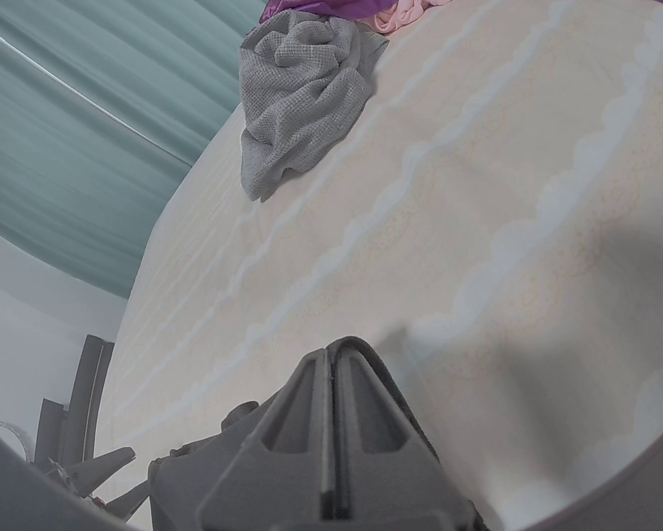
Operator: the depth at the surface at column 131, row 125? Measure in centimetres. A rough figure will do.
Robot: 109 cm
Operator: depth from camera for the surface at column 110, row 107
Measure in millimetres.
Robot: 970 mm
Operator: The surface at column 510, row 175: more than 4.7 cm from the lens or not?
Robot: Yes
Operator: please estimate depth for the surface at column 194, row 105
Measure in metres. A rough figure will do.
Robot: 1.13 m
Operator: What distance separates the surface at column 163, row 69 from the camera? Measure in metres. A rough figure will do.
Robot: 0.94 m
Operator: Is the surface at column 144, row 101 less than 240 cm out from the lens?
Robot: Yes
